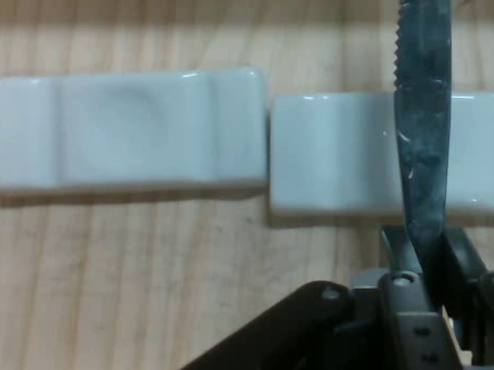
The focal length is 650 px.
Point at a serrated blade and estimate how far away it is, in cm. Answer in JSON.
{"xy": [425, 50], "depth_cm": 17.1}
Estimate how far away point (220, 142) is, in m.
0.247
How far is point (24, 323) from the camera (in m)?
0.254
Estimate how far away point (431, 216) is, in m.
0.173
